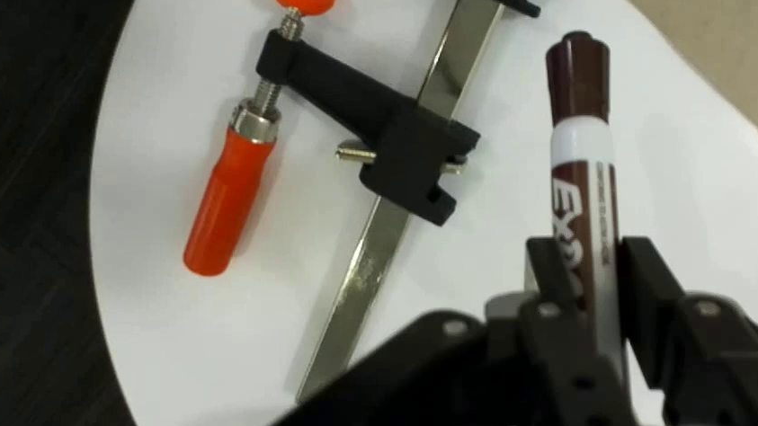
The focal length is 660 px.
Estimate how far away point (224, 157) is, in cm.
29.2
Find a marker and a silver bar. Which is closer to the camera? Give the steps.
Marker: at (584, 205), depth ≈ 16.3 cm
Silver bar: at (476, 14), depth ≈ 25.2 cm
Comparison: 16.3 < 25.2
Answer: marker
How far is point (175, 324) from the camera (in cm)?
35.1
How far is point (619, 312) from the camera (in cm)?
15.9
